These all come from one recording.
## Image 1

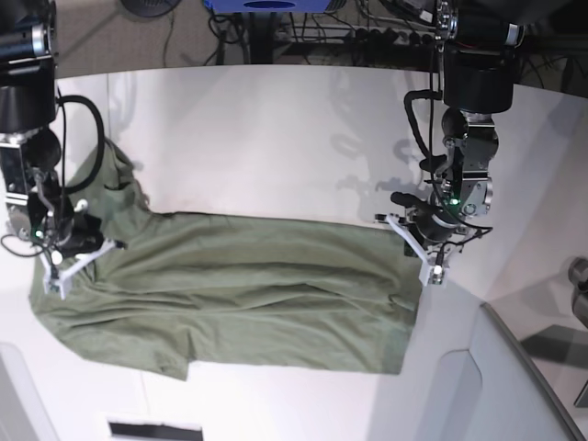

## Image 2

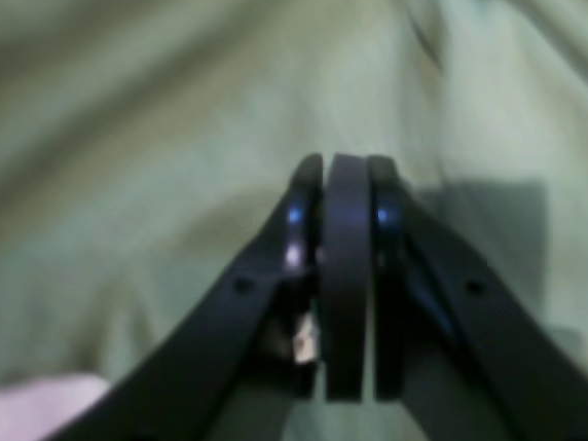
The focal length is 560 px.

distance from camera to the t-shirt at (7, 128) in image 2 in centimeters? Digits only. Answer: 16.5
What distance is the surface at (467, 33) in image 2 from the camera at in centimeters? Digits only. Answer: 14.2
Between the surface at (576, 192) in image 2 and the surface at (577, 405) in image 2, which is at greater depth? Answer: surface at (576, 192) in image 2
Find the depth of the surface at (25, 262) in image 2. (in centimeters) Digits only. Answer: 17.3
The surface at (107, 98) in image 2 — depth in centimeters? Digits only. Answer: 15.9
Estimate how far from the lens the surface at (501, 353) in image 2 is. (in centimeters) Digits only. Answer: 6.6
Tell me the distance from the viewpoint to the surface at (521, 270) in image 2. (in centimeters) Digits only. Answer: 14.8
